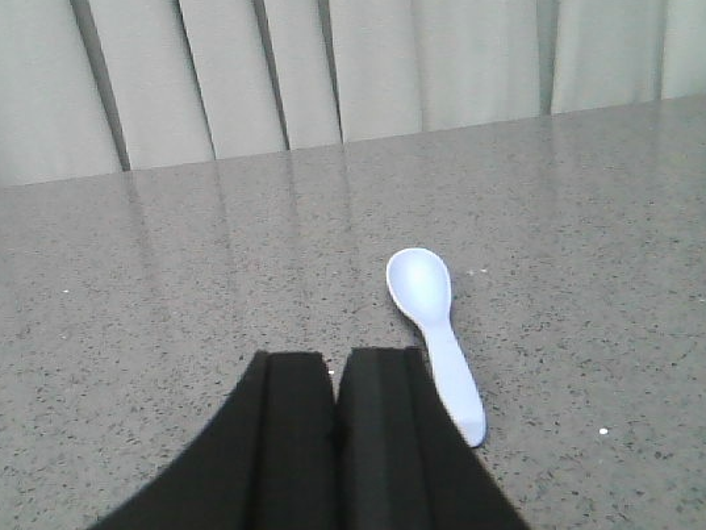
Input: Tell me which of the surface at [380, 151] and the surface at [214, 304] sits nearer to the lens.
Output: The surface at [214, 304]
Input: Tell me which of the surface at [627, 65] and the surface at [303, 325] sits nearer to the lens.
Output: The surface at [303, 325]
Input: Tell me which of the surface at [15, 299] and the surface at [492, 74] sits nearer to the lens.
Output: The surface at [15, 299]
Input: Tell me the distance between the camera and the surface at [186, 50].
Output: 65.1 cm
